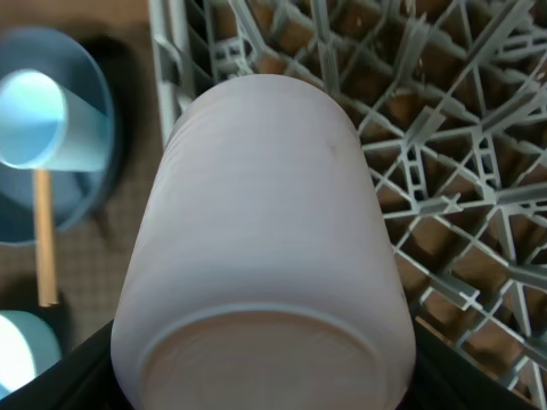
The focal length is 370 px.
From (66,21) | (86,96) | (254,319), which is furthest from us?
(66,21)

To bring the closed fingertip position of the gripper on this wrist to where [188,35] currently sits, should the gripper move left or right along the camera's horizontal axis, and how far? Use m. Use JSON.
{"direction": "left", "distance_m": 0.059}

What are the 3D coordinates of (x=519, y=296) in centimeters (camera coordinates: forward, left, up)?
(26.7, -17.1, -6.4)

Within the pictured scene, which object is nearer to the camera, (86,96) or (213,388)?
(213,388)

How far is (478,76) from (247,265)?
28.3 cm

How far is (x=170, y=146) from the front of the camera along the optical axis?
10.3 cm

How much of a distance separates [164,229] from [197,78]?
24.3cm

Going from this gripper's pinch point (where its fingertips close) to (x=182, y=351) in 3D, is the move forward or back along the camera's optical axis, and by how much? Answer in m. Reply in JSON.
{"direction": "back", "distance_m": 0.032}

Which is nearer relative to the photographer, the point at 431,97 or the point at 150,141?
the point at 431,97

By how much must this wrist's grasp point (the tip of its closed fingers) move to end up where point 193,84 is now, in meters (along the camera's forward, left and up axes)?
(0.183, 0.055, 0.126)

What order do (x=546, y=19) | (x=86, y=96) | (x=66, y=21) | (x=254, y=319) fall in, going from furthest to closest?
1. (x=66, y=21)
2. (x=86, y=96)
3. (x=546, y=19)
4. (x=254, y=319)

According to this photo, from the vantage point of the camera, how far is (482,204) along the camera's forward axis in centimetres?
27.4

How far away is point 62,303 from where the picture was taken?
0.359 m

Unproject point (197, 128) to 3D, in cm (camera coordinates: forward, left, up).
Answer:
(9.8, 2.0, 2.1)

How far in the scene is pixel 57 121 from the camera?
311 mm

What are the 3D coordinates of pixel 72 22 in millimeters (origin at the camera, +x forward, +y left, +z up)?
(375, 213, 194)

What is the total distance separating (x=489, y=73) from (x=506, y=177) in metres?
0.077

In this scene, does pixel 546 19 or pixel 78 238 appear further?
pixel 78 238

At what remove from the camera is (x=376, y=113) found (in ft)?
0.951

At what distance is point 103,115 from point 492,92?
32.1 centimetres

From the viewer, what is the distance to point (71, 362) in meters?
0.064

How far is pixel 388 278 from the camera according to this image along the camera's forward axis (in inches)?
2.82

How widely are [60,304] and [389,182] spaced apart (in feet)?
1.089

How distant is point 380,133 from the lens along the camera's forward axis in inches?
11.60

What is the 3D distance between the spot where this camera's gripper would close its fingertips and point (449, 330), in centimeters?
24.7

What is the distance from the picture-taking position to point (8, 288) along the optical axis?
1.222 feet

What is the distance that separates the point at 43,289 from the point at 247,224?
29.1cm
